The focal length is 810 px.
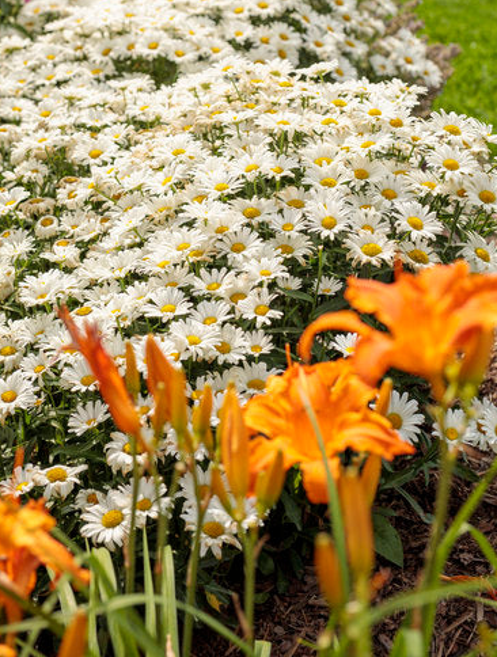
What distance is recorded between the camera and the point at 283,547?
2.08m

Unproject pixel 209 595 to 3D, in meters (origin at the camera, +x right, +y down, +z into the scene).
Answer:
(-0.09, 0.61, 1.91)

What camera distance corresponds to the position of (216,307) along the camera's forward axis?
2112 millimetres

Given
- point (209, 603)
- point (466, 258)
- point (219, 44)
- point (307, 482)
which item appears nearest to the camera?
point (307, 482)

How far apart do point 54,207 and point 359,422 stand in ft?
7.16

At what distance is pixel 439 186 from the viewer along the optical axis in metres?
2.26

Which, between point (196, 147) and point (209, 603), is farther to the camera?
point (196, 147)

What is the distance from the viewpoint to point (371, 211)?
7.26ft

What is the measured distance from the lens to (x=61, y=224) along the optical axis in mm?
2828

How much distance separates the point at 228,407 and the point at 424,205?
5.17ft

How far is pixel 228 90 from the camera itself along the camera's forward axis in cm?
292

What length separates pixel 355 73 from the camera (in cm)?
381

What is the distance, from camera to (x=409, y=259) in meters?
2.20

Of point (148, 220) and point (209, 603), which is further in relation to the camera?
point (148, 220)

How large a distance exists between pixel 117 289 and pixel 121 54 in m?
1.87

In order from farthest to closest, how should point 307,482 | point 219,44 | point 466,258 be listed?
point 219,44 > point 466,258 > point 307,482

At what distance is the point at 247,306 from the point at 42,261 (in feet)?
3.18

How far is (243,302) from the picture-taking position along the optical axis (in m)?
2.10

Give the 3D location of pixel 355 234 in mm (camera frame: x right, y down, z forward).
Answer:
(297, -263, 2251)

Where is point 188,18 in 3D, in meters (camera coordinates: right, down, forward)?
(-0.30, -1.55, 3.96)

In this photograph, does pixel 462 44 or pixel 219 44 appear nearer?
pixel 219 44

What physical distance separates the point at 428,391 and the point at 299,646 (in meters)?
0.77

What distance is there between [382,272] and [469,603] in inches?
35.3
